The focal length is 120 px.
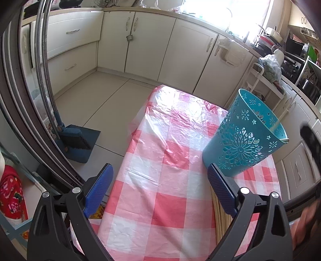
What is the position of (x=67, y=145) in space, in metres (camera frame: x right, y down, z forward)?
(-0.448, 0.070, 0.479)

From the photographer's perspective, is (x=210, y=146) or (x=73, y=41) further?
(x=73, y=41)

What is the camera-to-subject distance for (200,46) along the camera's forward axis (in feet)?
2.686

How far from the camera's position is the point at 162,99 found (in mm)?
351

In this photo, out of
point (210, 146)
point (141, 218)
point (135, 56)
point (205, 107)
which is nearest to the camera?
point (141, 218)

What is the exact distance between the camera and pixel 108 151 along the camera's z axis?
0.672 metres

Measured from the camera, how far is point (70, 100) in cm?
84.4

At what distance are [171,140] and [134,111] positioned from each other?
0.725m

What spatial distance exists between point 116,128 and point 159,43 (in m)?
0.802

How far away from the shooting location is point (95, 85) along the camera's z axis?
3.403 ft

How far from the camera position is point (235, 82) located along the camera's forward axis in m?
0.941

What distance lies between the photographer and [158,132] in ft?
0.885

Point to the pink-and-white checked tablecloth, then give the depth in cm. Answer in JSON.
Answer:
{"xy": [166, 160], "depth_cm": 23.1}

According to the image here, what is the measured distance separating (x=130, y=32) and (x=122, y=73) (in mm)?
465

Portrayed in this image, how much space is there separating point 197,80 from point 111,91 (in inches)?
31.58

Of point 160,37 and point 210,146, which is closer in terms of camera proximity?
point 210,146

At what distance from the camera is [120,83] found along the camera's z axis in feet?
3.736

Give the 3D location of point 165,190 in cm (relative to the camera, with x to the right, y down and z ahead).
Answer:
(1.0, 10.1, 19.1)
